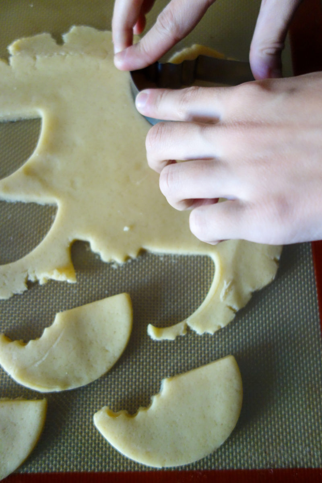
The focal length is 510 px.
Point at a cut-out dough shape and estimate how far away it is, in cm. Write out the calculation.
Pixel: (179, 417)
Edges: (116, 448), (242, 387)
Span in pixels = sqrt((242 - 116)^2 + (448 - 387)^2) = 140 px
Actual span: about 7.1 cm
Distance from the camera = focal length * actual span / span in pixels = 510 * 7.1 / 140 = 25.9 cm
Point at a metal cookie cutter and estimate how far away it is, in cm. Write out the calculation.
Pixel: (190, 74)
Edges: (131, 81), (250, 67)
Span in pixels = sqrt((250 - 131)^2 + (81 - 67)^2) = 120 px
Actual span: about 6.9 cm
Distance from the camera = focal length * actual span / span in pixels = 510 * 6.9 / 120 = 29.3 cm
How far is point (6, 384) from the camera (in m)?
0.267
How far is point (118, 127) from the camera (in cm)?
29.7
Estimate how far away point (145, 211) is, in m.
0.286
